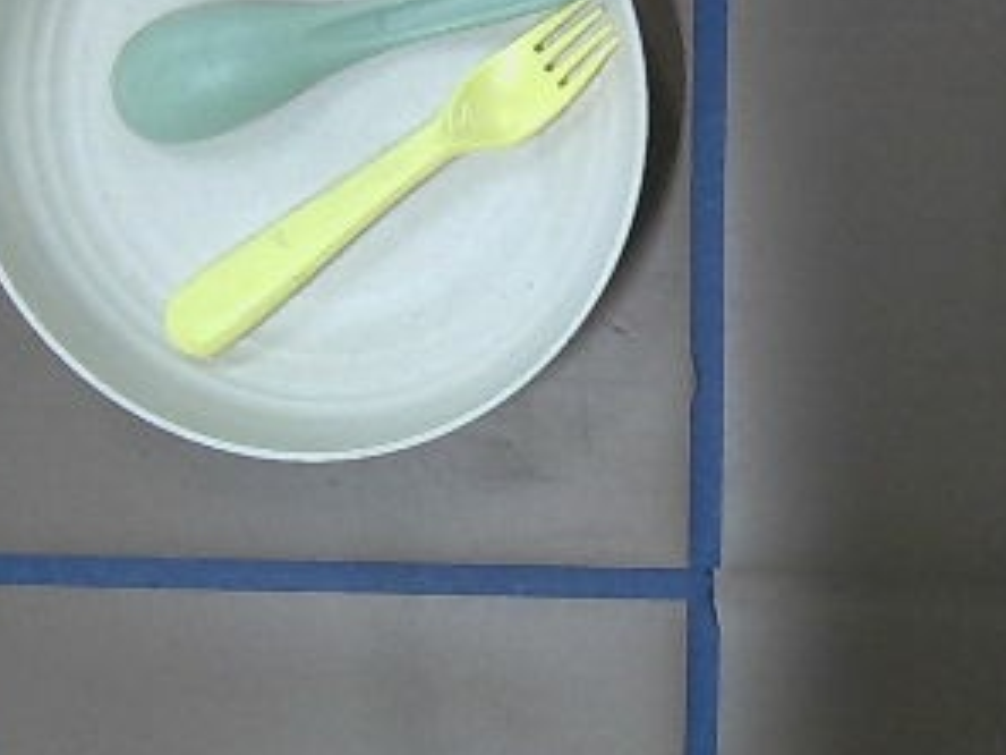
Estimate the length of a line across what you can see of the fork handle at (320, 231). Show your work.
Physical size ≈ 10.4 cm
Opposite edges: (170, 341), (447, 139)
Size in pixels = √((447 − 170)² + (341 − 139)²) = 343 px
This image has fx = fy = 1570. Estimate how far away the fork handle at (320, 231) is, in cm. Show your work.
Distance = focal length × physical size ÷ size in pixels = 1570 × 10.4 ÷ 343 = 47.6 cm
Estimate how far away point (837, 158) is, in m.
0.460
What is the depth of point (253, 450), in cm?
46.0
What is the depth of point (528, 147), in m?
0.463
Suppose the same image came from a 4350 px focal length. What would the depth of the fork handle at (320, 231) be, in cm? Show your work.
Distance = focal length × physical size ÷ size in pixels = 4350 × 10.4 ÷ 343 = 131.9 cm
